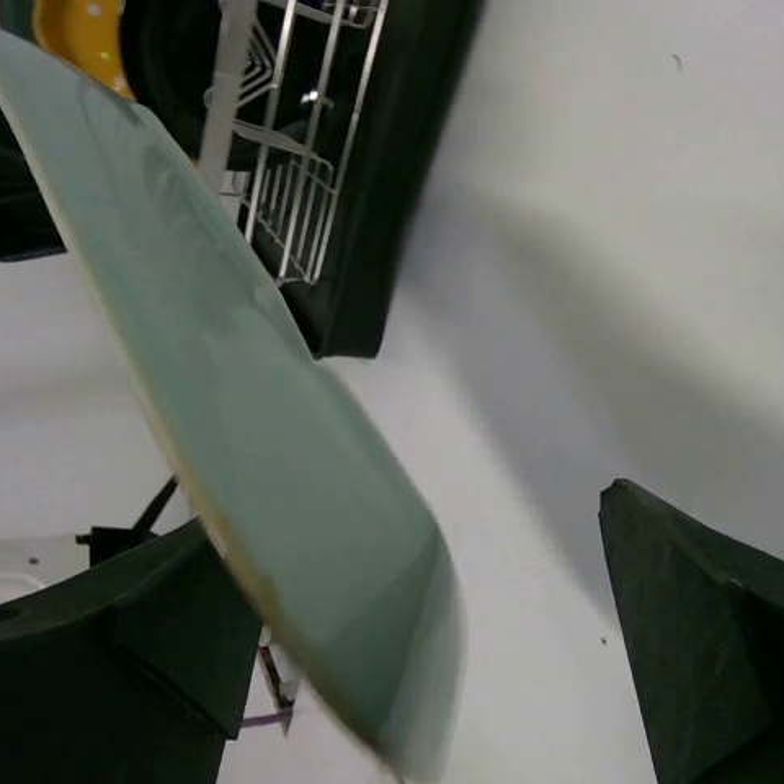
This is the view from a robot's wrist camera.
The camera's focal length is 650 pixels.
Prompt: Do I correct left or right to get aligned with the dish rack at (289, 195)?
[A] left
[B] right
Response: [A]

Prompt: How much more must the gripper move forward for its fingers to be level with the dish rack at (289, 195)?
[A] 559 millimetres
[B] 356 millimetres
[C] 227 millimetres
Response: [B]

